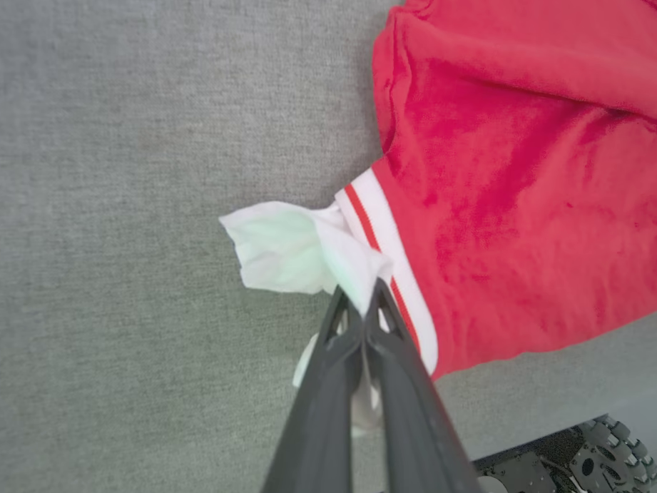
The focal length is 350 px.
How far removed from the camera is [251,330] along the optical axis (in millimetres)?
152

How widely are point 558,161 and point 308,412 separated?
6.48 inches

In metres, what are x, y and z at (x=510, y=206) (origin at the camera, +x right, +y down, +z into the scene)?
(0.083, -0.018, 0.153)

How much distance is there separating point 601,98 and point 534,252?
0.290ft

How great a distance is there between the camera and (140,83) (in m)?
0.14

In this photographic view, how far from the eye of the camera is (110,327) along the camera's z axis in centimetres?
14.1

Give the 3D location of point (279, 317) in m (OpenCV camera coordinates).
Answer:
(-0.020, 0.030, 0.153)

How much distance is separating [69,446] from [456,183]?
0.619 ft

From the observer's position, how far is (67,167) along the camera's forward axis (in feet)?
0.44

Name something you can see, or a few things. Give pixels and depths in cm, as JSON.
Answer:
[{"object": "garment", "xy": [573, 173], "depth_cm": 16.4}]

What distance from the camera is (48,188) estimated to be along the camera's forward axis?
0.13 meters

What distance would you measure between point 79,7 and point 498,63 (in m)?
0.17

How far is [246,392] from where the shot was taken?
15.5cm

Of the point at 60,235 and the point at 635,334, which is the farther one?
the point at 635,334

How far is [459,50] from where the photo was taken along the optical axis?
0.458ft

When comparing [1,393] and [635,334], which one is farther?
[635,334]

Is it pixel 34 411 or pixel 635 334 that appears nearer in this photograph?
pixel 34 411

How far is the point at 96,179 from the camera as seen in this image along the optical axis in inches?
5.31
